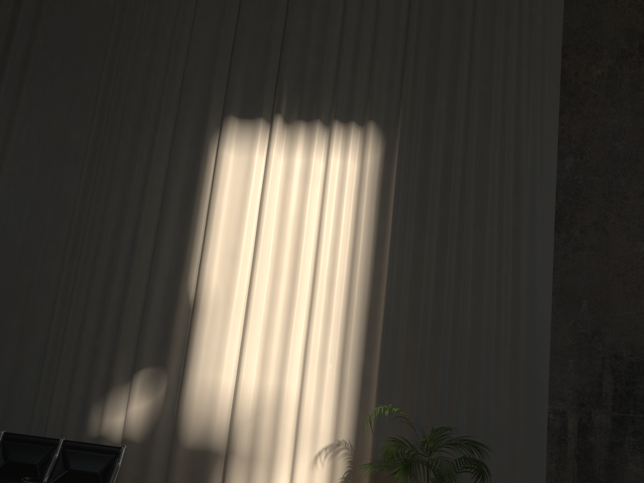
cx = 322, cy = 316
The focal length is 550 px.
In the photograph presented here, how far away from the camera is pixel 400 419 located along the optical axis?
5.36 m

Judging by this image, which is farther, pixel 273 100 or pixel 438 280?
pixel 273 100

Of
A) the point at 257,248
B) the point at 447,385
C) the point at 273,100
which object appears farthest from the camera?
the point at 273,100

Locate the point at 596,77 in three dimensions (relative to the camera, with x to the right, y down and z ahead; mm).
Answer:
(2924, -2541, 5887)

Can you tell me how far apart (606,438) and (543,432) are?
24.3 inches

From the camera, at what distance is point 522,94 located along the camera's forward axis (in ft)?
19.0

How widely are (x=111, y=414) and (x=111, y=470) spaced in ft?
3.33

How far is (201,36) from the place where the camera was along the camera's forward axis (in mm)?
6416

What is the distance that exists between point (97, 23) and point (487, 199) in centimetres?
508

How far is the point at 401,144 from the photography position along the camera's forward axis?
5792 mm

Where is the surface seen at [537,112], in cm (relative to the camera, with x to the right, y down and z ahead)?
(224, -212, 575)

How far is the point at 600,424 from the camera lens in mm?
5245

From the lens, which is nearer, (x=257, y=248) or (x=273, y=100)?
(x=257, y=248)

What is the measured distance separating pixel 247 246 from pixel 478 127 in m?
2.75

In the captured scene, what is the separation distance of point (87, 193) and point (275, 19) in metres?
2.93

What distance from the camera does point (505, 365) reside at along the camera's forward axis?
5.31 metres

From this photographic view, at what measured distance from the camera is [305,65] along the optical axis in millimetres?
6171

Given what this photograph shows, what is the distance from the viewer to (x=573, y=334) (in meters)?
5.43

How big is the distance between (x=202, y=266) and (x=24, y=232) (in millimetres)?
2168

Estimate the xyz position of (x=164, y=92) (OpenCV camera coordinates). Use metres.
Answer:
(-1.80, -2.56, 6.30)

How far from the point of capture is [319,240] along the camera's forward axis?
576cm

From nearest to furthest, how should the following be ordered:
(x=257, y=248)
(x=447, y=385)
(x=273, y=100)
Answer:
(x=447, y=385), (x=257, y=248), (x=273, y=100)

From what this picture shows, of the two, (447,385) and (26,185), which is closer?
(447,385)
